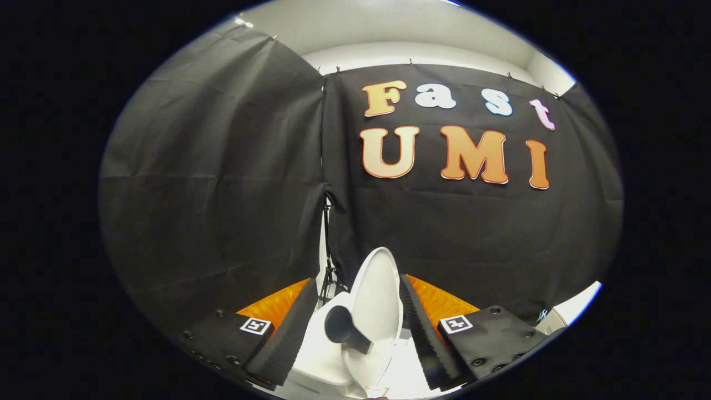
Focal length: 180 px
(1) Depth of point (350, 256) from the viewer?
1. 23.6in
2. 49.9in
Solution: 2
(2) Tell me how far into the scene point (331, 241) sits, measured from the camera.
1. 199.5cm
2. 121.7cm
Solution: 2
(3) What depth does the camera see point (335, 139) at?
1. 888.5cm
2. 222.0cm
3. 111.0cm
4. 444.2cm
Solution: 3
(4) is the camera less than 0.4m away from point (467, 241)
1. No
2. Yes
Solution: 1
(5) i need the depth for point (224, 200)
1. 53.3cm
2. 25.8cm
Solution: 1
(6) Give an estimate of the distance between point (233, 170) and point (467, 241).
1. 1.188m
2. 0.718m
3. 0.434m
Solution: 1
